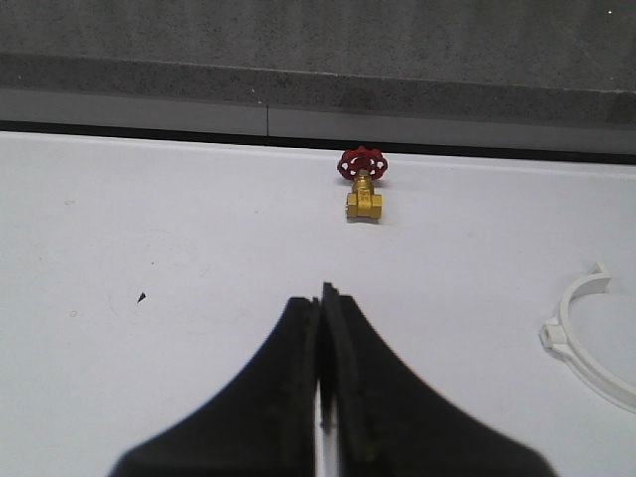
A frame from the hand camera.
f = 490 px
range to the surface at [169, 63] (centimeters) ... 50.8
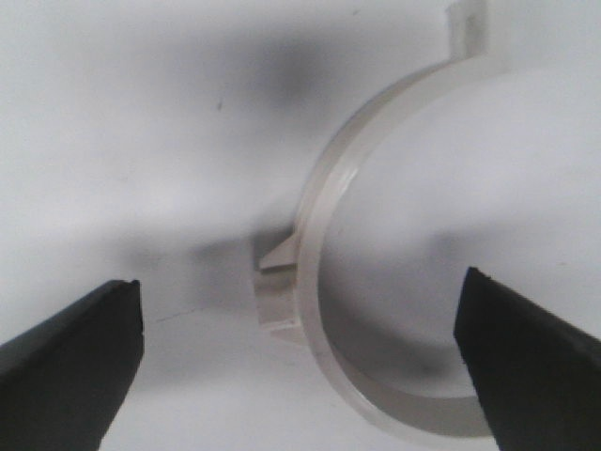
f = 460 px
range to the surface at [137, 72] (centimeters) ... 12.5
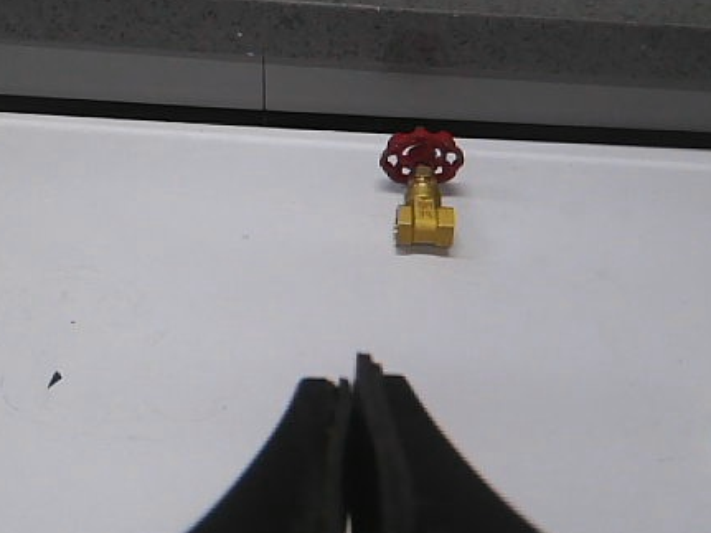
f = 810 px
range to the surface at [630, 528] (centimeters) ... 35.9
